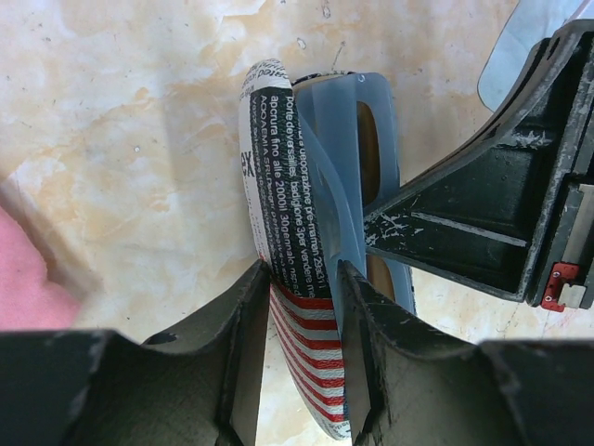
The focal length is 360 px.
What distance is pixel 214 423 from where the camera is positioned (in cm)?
6.7

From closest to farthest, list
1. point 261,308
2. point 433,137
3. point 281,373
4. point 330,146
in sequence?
point 261,308
point 330,146
point 281,373
point 433,137

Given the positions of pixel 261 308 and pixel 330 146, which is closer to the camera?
pixel 261 308

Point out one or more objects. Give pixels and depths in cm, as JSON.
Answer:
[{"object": "sunglasses", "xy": [357, 122], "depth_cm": 16.6}, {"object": "case", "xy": [279, 186], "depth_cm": 13.3}]

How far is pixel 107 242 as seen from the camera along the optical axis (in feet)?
0.556

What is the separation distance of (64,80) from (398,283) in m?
0.182

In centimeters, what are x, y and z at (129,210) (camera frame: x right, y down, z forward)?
(-8.2, -0.6, 17.2)

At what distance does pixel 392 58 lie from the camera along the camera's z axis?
0.214 m

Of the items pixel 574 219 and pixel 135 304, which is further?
pixel 135 304

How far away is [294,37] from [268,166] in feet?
0.326

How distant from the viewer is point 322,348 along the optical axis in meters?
0.144

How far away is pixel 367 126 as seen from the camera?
166 mm

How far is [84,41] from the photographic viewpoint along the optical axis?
0.160m

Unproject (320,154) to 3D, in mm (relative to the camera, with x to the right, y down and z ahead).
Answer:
(8, -30, 156)

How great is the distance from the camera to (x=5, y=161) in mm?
154

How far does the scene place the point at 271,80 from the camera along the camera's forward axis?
0.438ft

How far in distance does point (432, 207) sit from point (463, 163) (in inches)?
0.90

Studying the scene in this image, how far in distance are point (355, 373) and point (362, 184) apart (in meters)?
0.098
